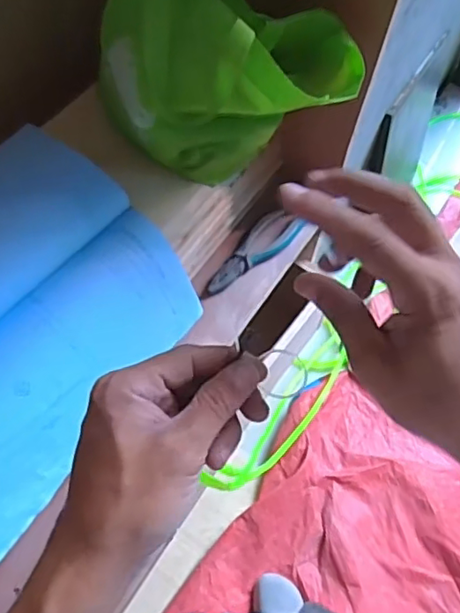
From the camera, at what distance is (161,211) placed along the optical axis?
73.4cm

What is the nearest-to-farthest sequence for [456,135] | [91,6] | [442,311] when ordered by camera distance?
[442,311]
[91,6]
[456,135]

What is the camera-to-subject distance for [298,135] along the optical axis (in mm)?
850

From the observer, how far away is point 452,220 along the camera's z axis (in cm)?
166.5

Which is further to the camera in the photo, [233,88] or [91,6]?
[91,6]

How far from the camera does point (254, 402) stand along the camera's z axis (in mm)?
313

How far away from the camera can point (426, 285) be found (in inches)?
10.33

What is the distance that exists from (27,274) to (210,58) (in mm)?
302

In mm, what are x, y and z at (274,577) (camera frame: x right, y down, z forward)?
(90, 550, 1218)

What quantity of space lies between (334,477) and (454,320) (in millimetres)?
1163

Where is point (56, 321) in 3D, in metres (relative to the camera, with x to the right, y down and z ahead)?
(-0.196, 0.017, 0.660)

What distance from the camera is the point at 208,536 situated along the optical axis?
122.6cm

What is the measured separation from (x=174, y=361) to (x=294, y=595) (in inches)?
41.67

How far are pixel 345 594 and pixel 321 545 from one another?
0.100m

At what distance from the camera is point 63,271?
65.8 cm

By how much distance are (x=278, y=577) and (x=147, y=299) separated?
77.9cm

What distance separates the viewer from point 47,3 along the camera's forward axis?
2.388 feet

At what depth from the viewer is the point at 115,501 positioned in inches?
10.35

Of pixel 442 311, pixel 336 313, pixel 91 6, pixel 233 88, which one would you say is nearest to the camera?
pixel 442 311

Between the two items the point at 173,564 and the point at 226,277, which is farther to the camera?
the point at 173,564

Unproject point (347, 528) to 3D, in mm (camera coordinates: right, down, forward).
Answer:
(261, 491, 1326)

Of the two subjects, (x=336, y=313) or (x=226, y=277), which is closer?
(x=336, y=313)

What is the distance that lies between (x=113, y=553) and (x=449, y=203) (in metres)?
1.651
